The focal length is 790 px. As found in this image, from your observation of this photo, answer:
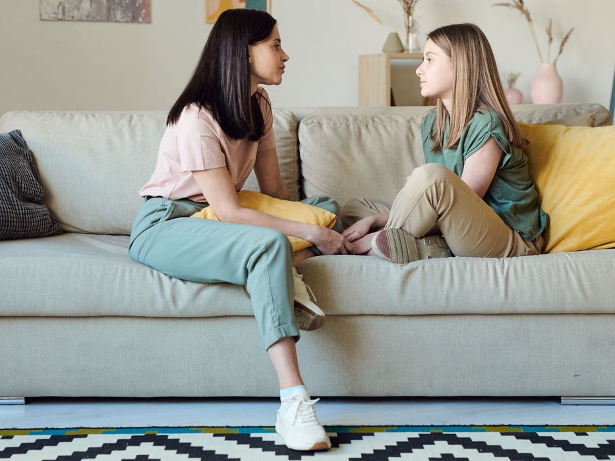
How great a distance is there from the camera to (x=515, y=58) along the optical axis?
14.4 ft

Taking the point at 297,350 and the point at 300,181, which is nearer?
the point at 297,350

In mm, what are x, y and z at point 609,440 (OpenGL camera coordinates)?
(636, -444, -1703)

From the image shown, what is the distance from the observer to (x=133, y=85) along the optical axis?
405 cm

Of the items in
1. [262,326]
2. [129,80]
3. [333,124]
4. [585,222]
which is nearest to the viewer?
[262,326]

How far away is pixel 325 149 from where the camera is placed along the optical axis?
242 cm

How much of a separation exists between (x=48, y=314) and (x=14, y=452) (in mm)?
354

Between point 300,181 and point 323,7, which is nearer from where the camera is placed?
point 300,181

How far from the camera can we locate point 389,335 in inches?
73.7

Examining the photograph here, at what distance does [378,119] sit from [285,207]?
2.03 feet

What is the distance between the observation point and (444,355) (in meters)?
1.88

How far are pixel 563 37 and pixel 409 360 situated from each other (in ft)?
10.1

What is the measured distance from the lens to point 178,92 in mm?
4121

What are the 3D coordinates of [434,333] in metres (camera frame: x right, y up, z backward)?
(0.30, -0.24, -1.87)

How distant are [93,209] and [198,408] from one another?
31.6 inches

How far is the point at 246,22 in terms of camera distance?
1937 mm

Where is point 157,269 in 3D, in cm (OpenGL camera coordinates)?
(-35, -9, -185)

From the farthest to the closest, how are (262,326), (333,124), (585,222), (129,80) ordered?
(129,80), (333,124), (585,222), (262,326)

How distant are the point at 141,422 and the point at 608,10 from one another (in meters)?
3.66

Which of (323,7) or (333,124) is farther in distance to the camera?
(323,7)

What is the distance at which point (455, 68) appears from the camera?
209 centimetres

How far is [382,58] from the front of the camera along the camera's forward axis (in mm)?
3965

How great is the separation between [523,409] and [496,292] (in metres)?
0.30
